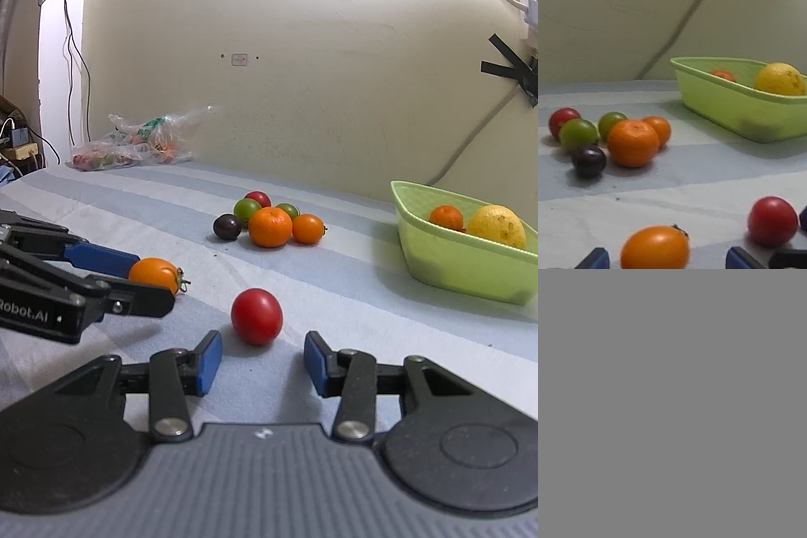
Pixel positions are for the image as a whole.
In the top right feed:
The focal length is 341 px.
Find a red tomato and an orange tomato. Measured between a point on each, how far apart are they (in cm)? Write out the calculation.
Red tomato: pixel (772, 221), depth ≈ 18.8 cm
Orange tomato: pixel (655, 256), depth ≈ 15.2 cm
Difference in the image plane ≈ 6.6 cm
Depth difference = 18.8 - 15.2 = 3.6 cm
Distance = sqrt(difference in the image plane^2 + depth difference^2) = sqrt(6.6^2 + 3.6^2) = 7.5 cm
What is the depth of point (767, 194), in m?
0.25
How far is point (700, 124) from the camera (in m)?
0.36
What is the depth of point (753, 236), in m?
0.20
